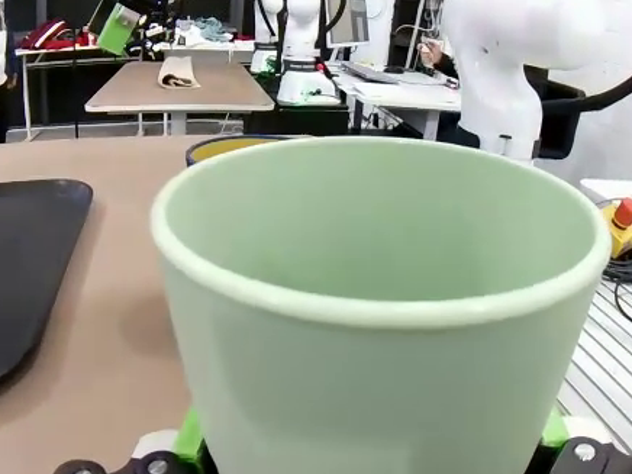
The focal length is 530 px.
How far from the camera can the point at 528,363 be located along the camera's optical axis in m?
0.07

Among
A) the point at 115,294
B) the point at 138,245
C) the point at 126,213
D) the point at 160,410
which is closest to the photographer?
the point at 160,410

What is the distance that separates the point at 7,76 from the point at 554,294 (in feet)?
7.99

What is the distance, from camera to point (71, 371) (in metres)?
0.28

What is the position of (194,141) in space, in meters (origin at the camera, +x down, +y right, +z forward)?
(-0.138, -0.178, 0.746)

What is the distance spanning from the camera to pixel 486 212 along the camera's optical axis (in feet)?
0.40

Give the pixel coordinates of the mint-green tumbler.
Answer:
(379, 296)

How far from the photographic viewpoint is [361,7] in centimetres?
271.0

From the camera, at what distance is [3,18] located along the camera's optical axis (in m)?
1.81

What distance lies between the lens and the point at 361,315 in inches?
2.45

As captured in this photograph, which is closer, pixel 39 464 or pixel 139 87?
pixel 39 464

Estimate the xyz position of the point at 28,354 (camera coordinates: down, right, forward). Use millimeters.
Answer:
(70, -175, 279)

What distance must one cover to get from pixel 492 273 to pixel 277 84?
6.573 feet

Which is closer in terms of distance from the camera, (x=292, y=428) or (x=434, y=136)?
(x=292, y=428)

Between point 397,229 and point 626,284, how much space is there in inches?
28.47

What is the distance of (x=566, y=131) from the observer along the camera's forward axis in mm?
2334

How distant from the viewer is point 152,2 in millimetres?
363

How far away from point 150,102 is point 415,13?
145.02 inches
